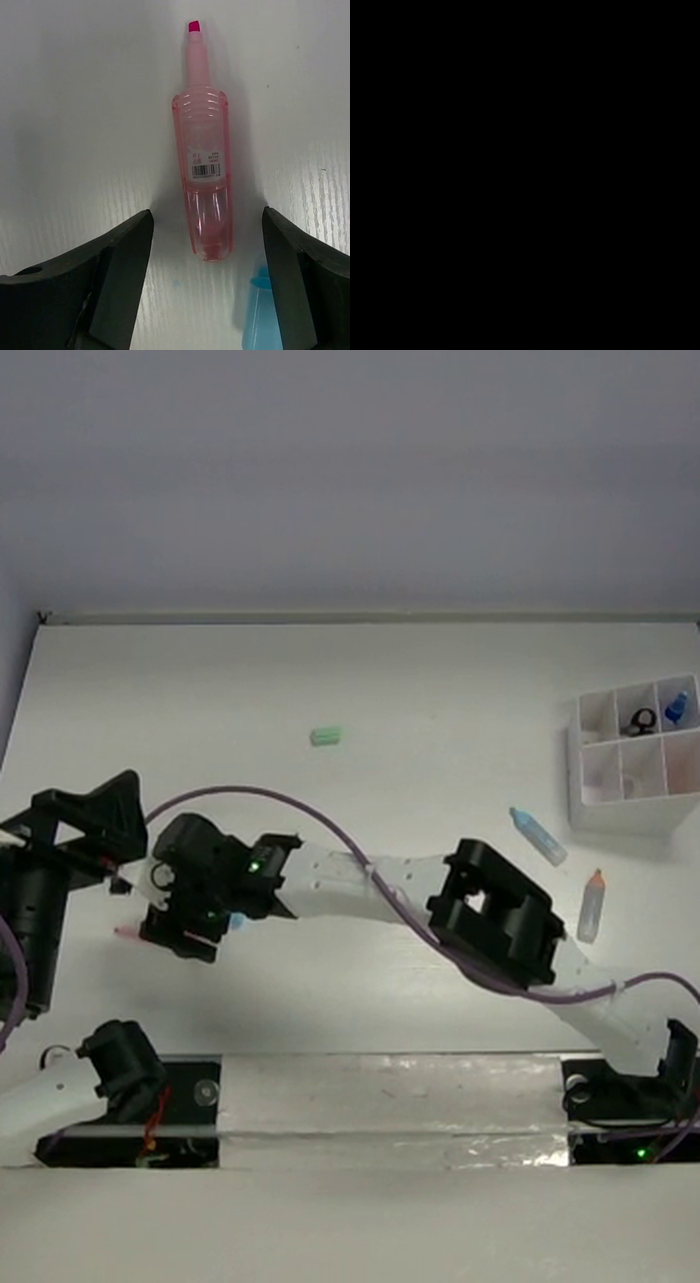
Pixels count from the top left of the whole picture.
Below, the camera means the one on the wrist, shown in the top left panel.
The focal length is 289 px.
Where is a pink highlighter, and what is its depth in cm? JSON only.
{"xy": [205, 183], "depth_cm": 14.1}
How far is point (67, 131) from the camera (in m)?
0.15
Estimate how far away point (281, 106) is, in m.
0.14
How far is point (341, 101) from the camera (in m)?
0.14
